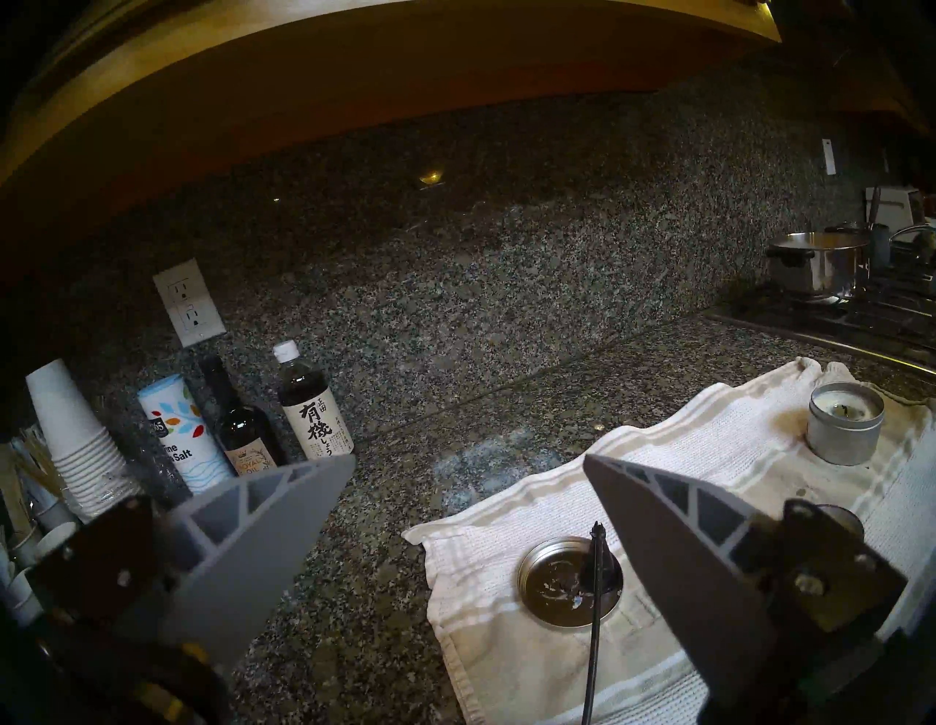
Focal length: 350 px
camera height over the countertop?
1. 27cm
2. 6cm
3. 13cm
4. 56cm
1. 27cm

